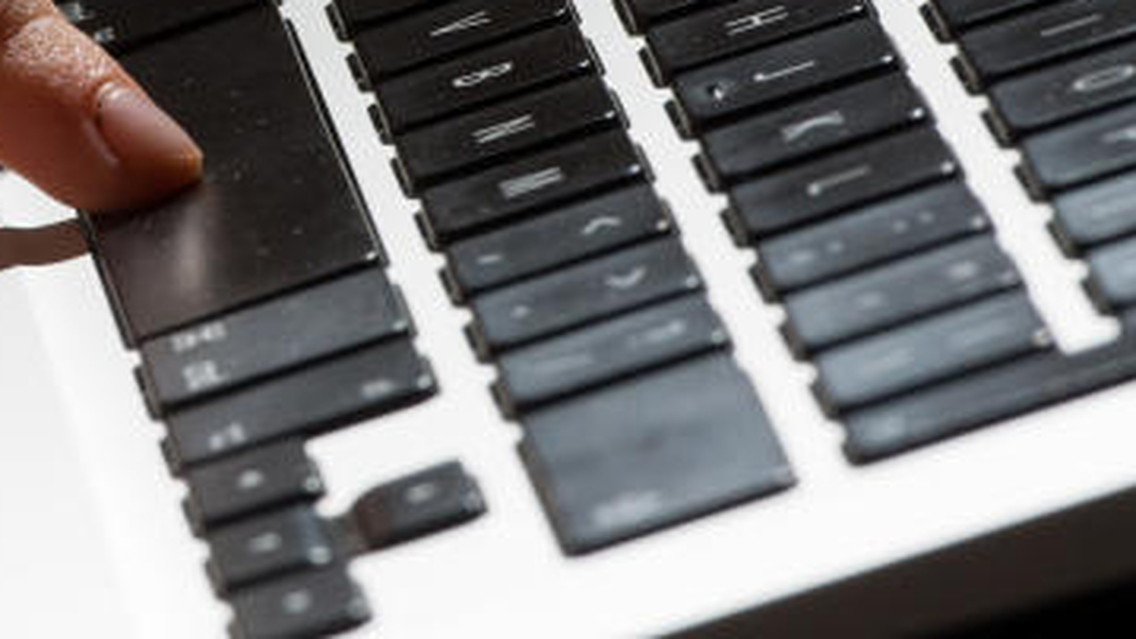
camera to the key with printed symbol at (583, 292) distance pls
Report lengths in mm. 286 millimetres.
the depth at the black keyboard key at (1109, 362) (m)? 0.267 metres.
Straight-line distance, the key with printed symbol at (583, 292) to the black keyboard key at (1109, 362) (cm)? 3.6 centimetres.
